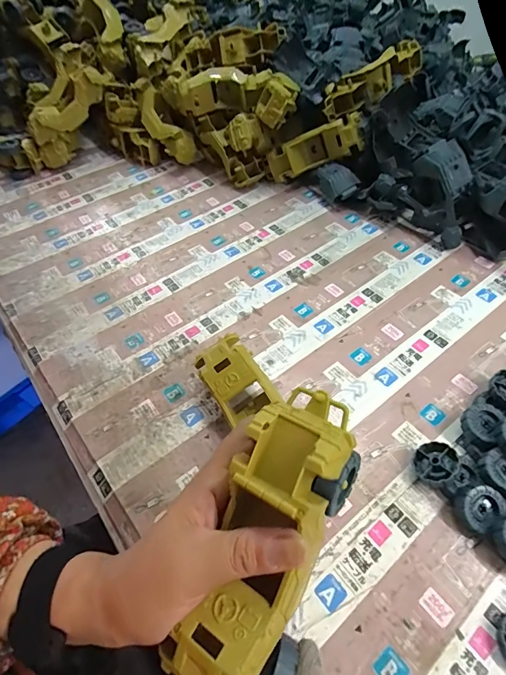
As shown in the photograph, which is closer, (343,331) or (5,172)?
(343,331)

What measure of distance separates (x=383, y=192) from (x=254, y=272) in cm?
22.7

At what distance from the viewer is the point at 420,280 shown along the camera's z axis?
1.712ft

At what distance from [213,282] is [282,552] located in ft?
1.30

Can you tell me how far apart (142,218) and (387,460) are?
52.4cm

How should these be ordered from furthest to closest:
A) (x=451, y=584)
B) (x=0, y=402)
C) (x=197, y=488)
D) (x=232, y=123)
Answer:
(x=0, y=402), (x=232, y=123), (x=451, y=584), (x=197, y=488)

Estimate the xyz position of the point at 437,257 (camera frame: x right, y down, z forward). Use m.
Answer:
(0.258, -0.111, 0.548)

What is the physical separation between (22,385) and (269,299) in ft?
3.12

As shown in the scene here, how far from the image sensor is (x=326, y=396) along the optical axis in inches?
8.94

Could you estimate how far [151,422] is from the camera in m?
0.41

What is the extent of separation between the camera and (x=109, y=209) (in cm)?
67.6

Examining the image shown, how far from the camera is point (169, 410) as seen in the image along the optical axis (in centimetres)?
41.6

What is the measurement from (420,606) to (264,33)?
0.82 meters

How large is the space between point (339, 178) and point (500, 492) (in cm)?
48.5

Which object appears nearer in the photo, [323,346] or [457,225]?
[323,346]

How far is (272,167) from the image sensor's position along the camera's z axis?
65.2 cm

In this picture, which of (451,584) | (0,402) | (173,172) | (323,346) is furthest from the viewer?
(0,402)

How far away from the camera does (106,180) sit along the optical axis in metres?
0.74

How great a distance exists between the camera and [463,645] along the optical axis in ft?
0.95

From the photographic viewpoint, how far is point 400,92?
0.56 metres

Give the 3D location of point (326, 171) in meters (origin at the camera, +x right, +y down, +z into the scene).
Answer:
(0.117, -0.265, 0.627)

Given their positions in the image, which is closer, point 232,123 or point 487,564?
point 487,564

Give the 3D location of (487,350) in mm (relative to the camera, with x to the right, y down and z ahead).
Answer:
(264, 15, 443)
